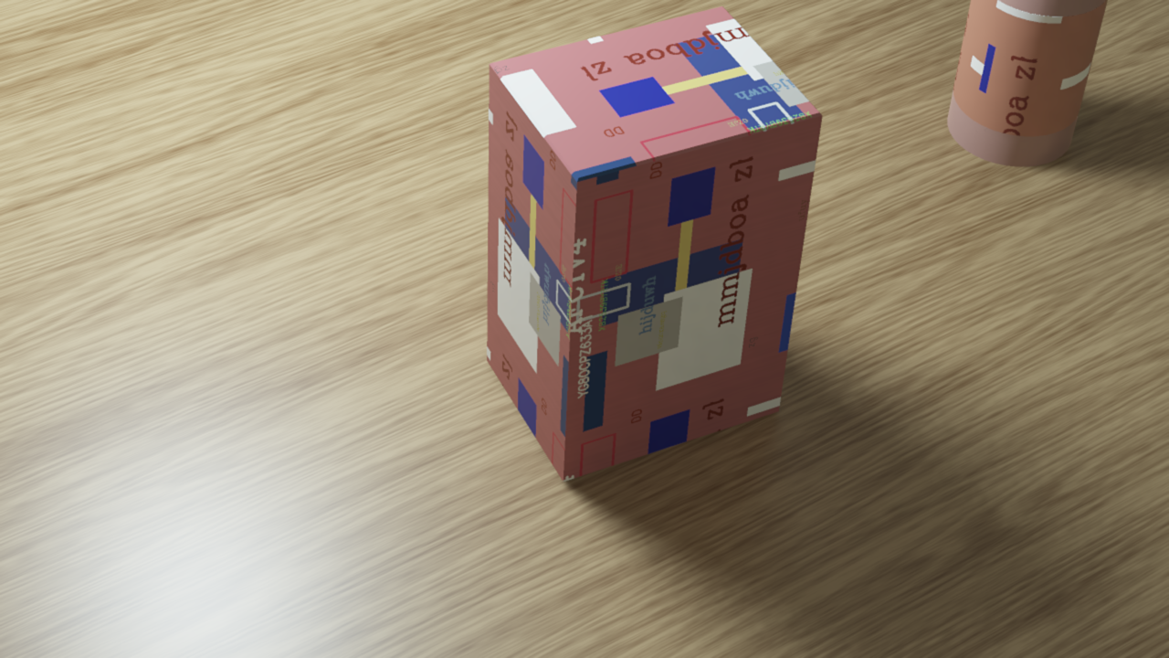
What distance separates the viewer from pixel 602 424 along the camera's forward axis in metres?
0.64

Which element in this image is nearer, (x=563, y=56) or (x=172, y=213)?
(x=563, y=56)

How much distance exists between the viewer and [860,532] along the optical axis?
64.3 centimetres

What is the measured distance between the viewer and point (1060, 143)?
785 millimetres

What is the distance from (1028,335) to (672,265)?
0.17 metres

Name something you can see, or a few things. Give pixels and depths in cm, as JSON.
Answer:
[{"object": "box", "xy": [644, 236], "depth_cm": 59.5}]

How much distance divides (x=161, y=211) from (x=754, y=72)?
0.25 metres

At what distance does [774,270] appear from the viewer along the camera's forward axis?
632mm

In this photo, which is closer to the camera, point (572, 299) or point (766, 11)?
point (572, 299)

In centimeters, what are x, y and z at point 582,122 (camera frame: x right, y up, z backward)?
(-0.1, 6.0, -58.7)

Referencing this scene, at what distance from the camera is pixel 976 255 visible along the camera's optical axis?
74.6 cm

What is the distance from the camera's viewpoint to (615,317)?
0.61m

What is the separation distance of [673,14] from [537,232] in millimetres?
270

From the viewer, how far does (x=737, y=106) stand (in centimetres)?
59.6

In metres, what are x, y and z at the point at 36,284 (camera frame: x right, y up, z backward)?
(-0.195, 0.016, -0.714)

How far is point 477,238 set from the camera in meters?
0.74

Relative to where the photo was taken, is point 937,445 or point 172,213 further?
point 172,213
